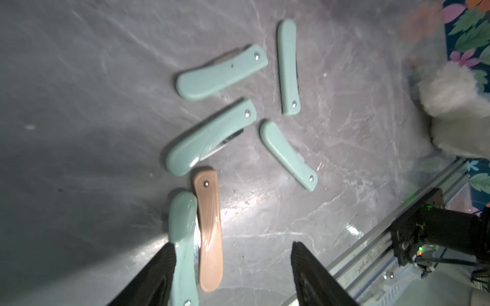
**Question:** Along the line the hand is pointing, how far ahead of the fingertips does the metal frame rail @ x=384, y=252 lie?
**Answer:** 11.9 centimeters along the approach axis.

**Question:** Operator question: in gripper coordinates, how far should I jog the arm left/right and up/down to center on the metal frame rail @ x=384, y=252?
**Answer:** Move the gripper 24.2 centimeters to the right and 17.1 centimeters down.

